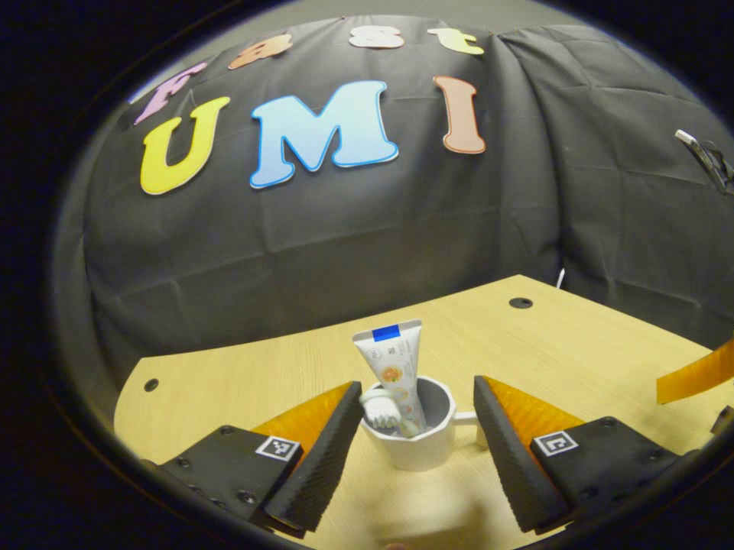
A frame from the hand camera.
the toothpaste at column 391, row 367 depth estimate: 6.5 in
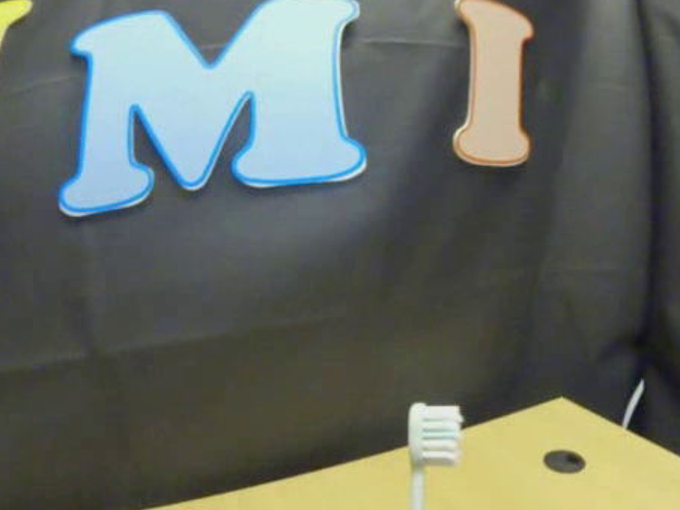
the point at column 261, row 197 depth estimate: 23.2 in
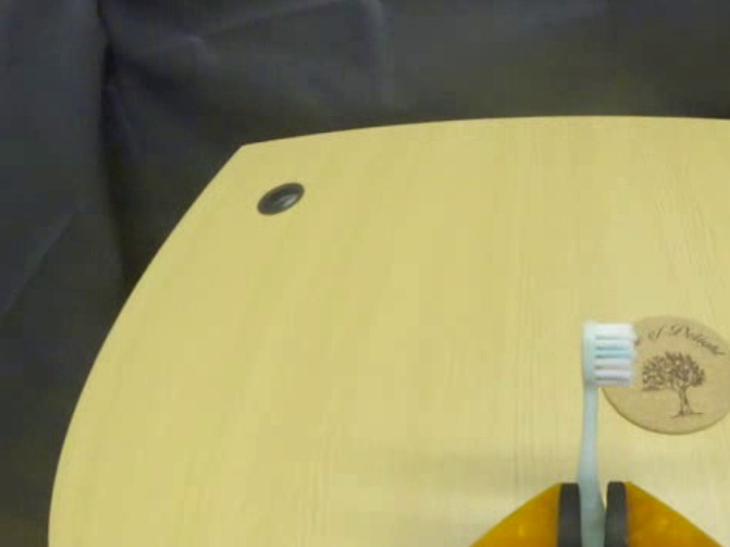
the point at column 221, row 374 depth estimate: 16.2 in
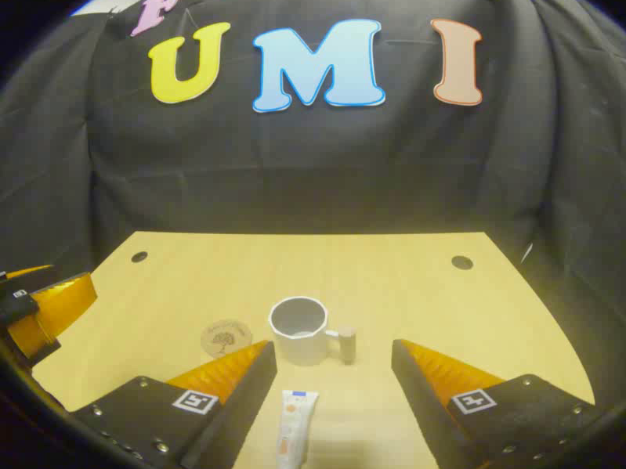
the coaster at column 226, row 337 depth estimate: 15.6 in
